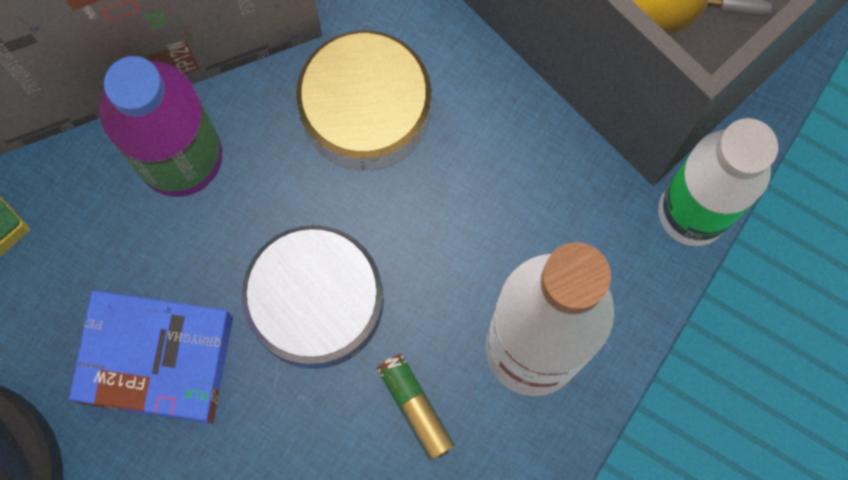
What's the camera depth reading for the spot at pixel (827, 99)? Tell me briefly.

1.640 metres or so.

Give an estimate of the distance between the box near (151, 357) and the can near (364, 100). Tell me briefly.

Just about 0.204 metres.

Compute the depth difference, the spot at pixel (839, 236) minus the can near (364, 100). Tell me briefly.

0.805 metres farther.

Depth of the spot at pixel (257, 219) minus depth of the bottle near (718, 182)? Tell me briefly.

by 0.114 metres

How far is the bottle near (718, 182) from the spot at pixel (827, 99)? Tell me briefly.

Close to 1.016 metres.

